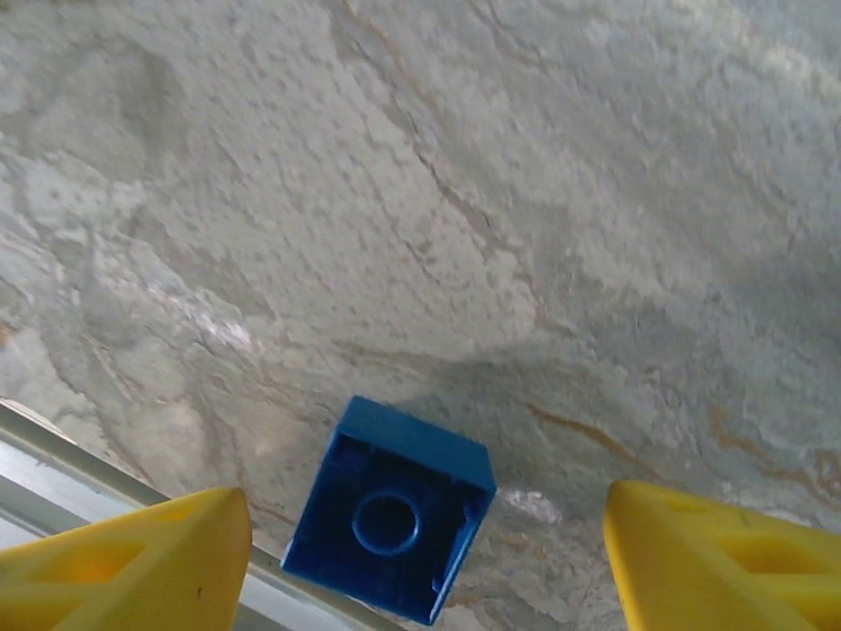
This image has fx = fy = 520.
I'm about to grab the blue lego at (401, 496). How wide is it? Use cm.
About 3.1 cm

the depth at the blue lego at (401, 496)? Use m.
About 0.098 m

